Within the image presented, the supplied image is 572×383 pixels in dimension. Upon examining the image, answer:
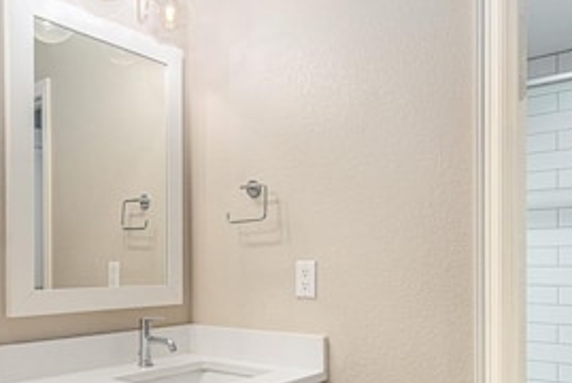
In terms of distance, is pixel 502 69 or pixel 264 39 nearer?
pixel 502 69

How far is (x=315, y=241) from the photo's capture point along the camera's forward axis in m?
1.81

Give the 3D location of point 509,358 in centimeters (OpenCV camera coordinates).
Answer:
(55, 42, 148)

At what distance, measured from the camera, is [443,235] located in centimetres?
158

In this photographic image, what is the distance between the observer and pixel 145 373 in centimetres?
166

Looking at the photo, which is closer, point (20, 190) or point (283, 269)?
point (20, 190)

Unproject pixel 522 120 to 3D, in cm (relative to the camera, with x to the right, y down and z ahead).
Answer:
(59, -17, 161)

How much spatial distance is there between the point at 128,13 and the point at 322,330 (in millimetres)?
1217

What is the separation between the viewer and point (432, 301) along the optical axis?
158cm

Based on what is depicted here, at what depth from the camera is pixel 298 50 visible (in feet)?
6.28

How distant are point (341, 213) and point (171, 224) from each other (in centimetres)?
63

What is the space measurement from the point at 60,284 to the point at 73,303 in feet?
0.24

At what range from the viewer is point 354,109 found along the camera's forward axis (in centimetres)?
178

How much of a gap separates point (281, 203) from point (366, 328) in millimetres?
485

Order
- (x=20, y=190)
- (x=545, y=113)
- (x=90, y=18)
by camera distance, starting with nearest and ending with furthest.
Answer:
(x=20, y=190) < (x=90, y=18) < (x=545, y=113)

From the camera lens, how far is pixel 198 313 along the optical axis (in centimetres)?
206

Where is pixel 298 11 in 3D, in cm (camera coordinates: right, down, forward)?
(2, -55, 193)

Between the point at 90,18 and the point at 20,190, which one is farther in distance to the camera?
the point at 90,18

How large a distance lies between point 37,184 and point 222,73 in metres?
0.79

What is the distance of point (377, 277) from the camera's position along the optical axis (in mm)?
1679

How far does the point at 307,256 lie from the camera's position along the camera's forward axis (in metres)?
1.82

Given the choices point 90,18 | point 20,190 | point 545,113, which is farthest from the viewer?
point 545,113

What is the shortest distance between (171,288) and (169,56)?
820 mm
